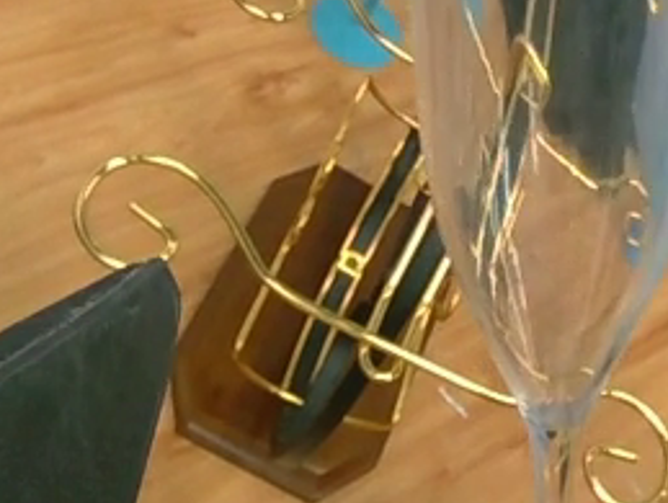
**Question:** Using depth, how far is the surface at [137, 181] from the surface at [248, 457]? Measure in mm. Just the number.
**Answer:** 192

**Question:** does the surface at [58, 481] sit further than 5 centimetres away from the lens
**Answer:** yes

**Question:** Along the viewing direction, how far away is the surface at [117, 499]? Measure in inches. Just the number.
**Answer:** 5.3

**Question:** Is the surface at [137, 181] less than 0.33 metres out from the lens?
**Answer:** no

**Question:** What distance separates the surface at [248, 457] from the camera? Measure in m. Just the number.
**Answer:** 0.596

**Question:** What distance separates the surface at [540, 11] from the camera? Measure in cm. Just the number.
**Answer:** 17.1

